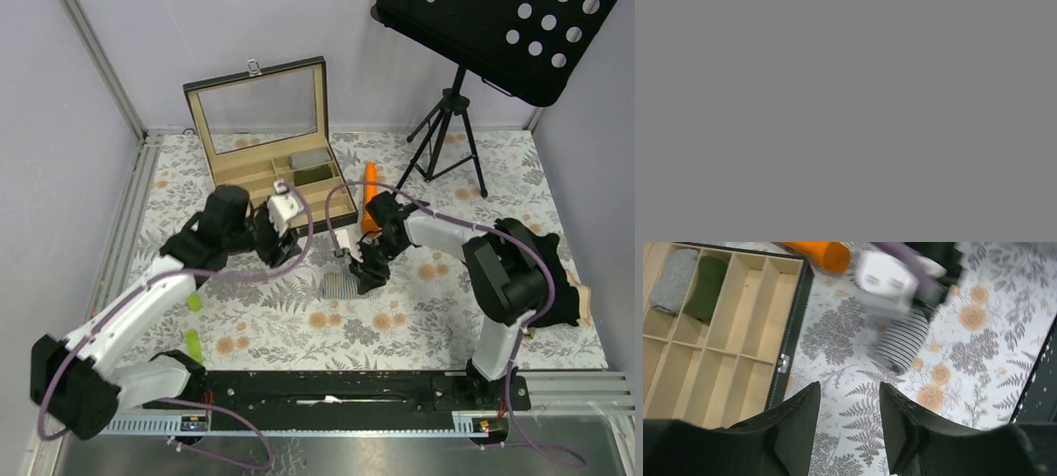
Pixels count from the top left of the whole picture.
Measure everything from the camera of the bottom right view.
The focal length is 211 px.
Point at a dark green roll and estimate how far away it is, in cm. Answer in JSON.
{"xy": [703, 288], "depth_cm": 32.7}
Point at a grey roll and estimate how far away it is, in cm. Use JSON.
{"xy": [672, 281], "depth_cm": 32.7}
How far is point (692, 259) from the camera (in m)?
0.338
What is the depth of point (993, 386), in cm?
31.3
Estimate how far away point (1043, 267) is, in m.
0.336
